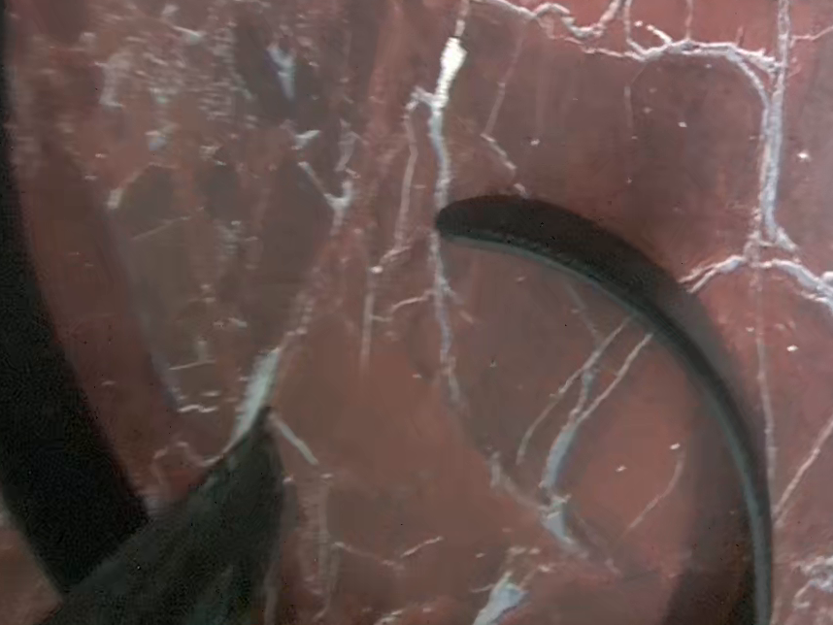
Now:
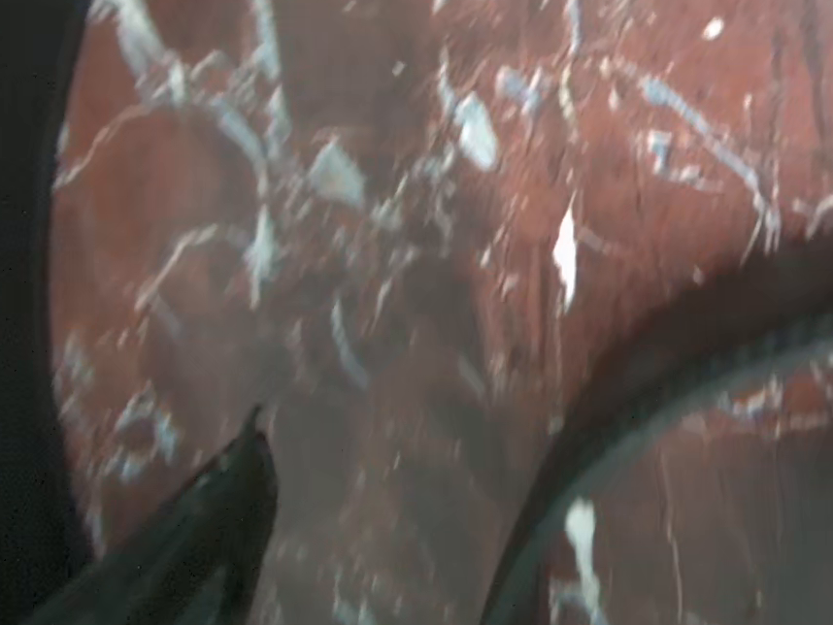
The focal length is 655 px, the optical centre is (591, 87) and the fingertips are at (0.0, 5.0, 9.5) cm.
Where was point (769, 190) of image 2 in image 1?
out of view
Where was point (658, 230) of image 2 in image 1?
out of view
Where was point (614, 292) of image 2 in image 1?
out of view
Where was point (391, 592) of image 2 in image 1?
[314, 53]
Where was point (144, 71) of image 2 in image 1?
out of view
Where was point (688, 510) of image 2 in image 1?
[519, 75]
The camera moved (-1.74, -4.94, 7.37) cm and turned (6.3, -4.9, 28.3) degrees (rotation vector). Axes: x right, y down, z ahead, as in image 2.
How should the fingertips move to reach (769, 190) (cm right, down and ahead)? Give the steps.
In image 1: out of view, so can't triangulate
Estimated depth ≈ 11.2 cm
Right of the camera = (x − centre x) × depth ÷ focal length = (769 − 591) × 11.2 ÷ 655 = 3.0 cm
Down from the camera = (y − centre y) × depth ÷ focal length = (190 − 87) × 11.2 ÷ 655 = 1.8 cm
From the fingertips = (right, down, depth) − fingertips = (3.0, 1.8, 11.2) − (0.0, 5.0, 9.5) = (3.0, -3.2, 1.7) cm
Between the fingers? no
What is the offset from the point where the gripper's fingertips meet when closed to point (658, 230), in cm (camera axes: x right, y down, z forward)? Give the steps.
In image 1: out of view, so can't triangulate
Estimated depth ≈ 11.7 cm
Right of the camera ≈ 1.2 cm
Down from the camera ≈ 2.4 cm
From the fingertips = (right, down, depth) − fingertips = (1.2, 2.4, 11.7) − (0.0, 5.0, 9.5) = (1.2, -2.6, 2.2) cm
Between the fingers? no
